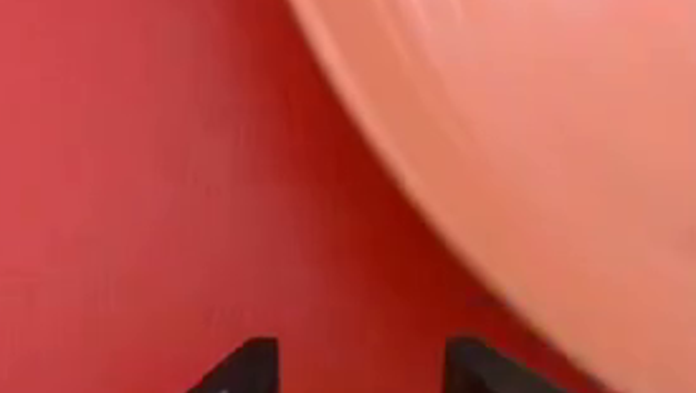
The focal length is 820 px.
How far away from the viewer does the surface at (x=92, y=64) sit?
6.0 inches.

How far away from the viewer does the surface at (x=163, y=115) sit?
6.1 inches.

How far away from the viewer does the surface at (x=304, y=143) sit?
6.2 inches.

How far away from the viewer does the surface at (x=261, y=231) sit?
6.0 inches.

How far away from the viewer does the surface at (x=112, y=335) sit?
5.7 inches.

How far away from the viewer does the surface at (x=482, y=384) sit?
3.5 inches.

Along the viewing direction, how far away is the surface at (x=165, y=145)?
6.0 inches.

